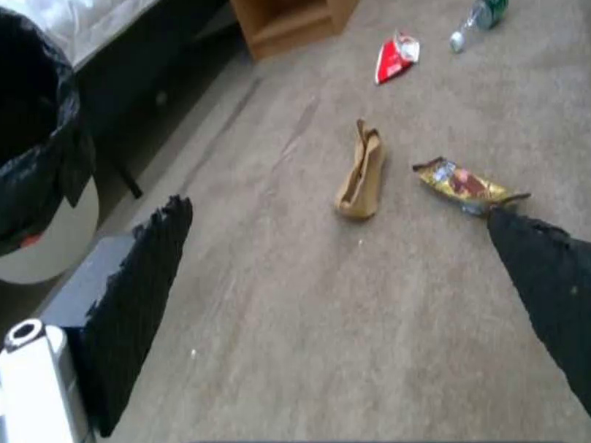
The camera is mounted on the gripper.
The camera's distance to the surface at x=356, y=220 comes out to 26 in.
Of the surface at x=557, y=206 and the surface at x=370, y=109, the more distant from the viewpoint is the surface at x=370, y=109.
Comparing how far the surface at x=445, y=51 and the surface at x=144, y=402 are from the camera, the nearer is the surface at x=144, y=402.
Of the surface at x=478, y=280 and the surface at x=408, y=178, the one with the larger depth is the surface at x=408, y=178.
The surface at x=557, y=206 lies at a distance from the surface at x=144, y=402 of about 27 in.
